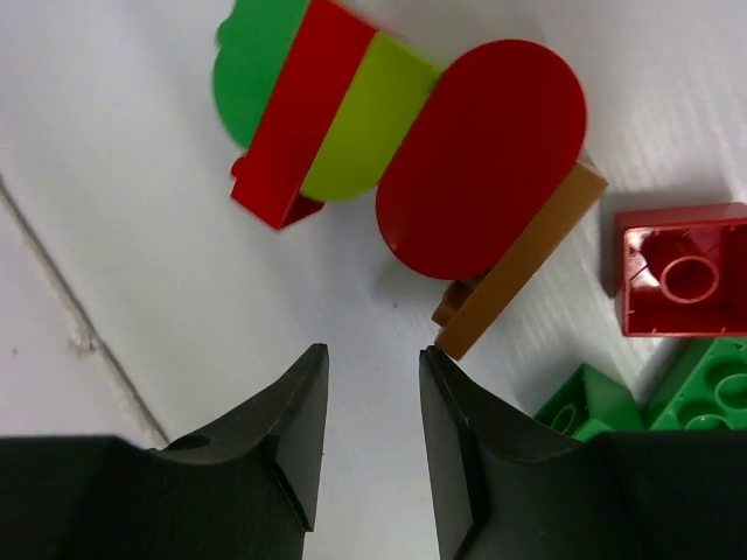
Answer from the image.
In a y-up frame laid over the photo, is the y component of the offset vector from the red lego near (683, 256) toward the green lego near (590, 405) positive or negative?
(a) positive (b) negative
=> b
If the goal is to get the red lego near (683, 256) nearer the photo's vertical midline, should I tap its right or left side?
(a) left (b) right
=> b
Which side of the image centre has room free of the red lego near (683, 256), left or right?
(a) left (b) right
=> a
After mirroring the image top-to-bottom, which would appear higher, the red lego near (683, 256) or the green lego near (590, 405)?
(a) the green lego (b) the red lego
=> a
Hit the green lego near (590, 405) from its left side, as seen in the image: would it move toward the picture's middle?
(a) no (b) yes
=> a
